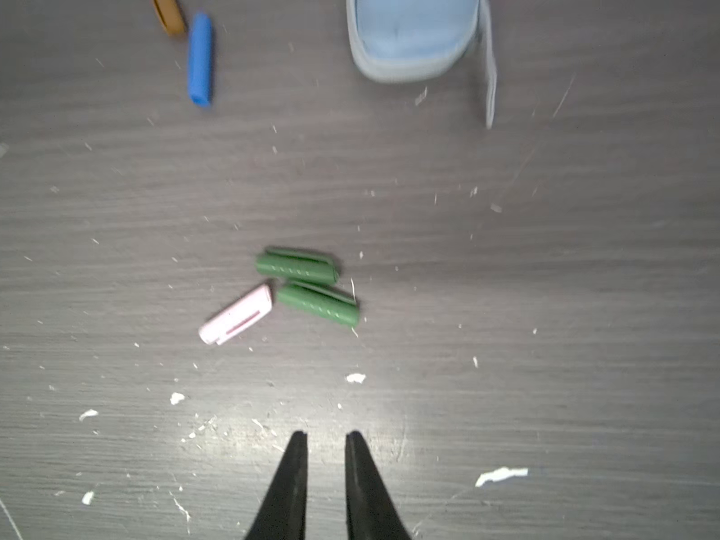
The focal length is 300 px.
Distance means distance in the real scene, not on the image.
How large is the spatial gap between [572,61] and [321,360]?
0.830ft

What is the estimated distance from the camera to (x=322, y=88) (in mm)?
219

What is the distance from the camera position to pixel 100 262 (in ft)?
0.711

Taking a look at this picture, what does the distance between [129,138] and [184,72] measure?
0.209 ft

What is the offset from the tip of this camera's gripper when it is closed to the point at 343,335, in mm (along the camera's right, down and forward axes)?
(-2, -8, 122)

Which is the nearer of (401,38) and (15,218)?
(401,38)

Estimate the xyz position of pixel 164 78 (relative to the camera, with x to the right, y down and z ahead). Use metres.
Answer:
(-0.151, -0.138, 0.220)

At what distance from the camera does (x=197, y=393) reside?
0.214m

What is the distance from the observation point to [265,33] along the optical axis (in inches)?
8.66

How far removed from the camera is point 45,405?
215 mm

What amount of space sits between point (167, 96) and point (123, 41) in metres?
0.057

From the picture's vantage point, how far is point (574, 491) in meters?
0.211

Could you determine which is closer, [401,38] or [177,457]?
[401,38]

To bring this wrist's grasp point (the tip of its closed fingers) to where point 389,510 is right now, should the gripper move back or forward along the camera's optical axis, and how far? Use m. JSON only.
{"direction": "back", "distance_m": 0.030}

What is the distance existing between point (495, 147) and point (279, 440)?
24.5cm

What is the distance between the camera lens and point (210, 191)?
0.218m

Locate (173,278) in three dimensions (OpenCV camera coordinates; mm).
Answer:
(-143, 6, 216)

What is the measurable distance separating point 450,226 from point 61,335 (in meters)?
0.308

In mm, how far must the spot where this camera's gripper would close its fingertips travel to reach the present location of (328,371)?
123

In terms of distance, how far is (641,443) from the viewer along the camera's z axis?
212 millimetres

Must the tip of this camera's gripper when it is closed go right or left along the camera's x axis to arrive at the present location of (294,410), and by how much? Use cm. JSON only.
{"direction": "left", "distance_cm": 3.7}

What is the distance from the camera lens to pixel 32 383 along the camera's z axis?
215mm

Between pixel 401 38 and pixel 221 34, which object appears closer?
pixel 401 38

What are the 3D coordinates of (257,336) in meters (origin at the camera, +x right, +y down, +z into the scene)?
(-0.076, 0.046, 0.215)
